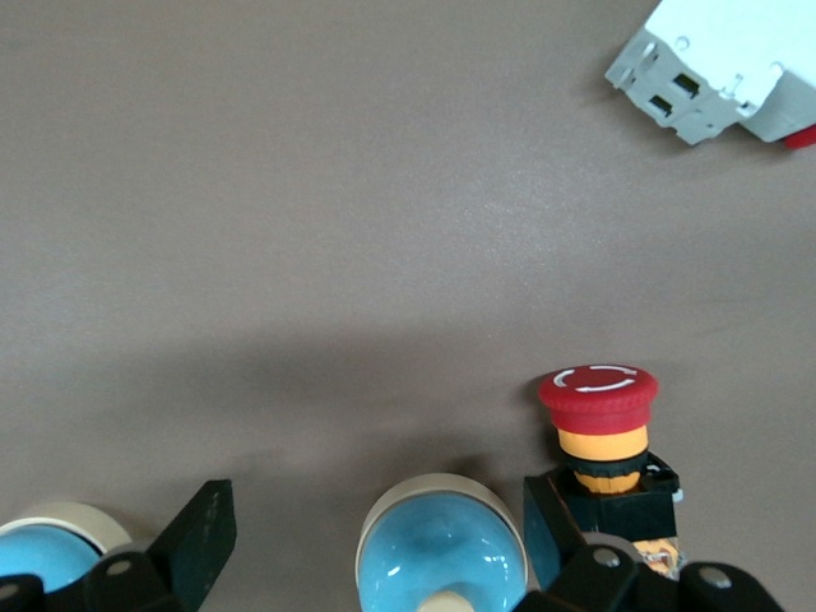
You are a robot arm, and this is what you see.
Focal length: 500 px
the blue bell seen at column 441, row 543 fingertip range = 27 millimeters
